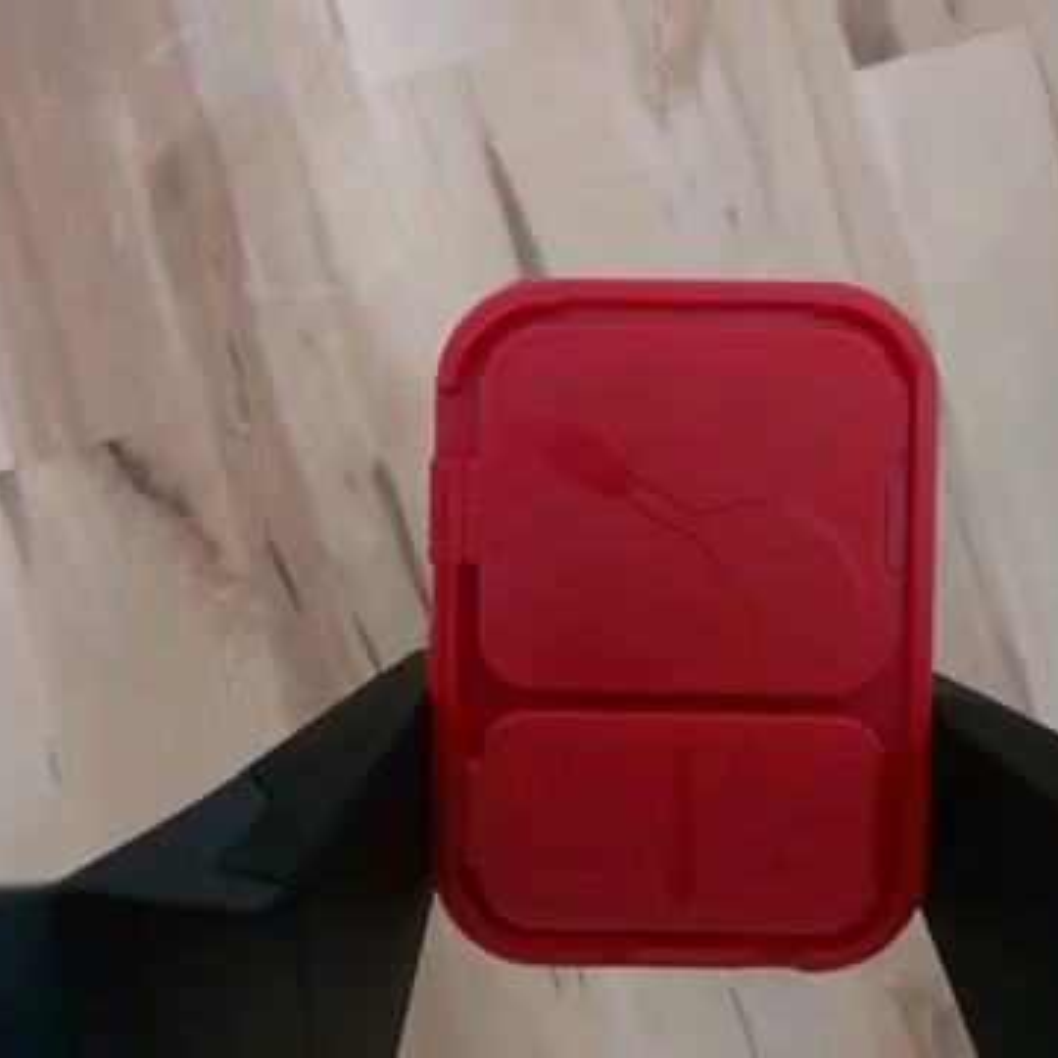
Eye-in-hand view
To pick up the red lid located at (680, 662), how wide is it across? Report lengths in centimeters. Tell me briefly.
I'd estimate 4.5 centimeters.
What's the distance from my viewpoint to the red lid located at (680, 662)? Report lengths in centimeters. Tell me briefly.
Around 8.6 centimeters.
